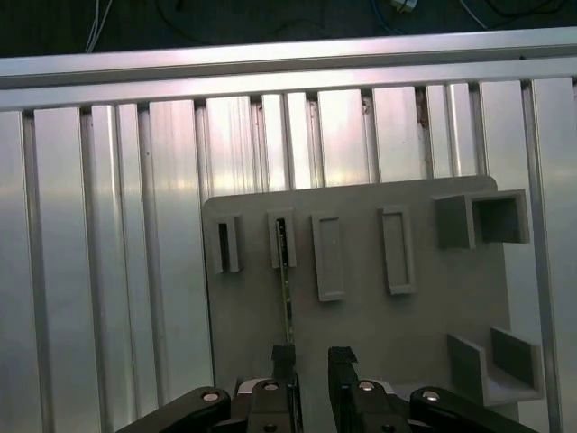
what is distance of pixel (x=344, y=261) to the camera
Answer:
approx. 24.4cm
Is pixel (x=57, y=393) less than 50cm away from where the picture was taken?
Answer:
yes
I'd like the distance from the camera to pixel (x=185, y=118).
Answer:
approx. 25.2cm
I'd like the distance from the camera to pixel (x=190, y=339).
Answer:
approx. 24.7cm
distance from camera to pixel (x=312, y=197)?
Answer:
approx. 24.5cm
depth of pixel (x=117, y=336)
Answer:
approx. 24.6cm
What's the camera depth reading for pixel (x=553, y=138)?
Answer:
approx. 26.0cm
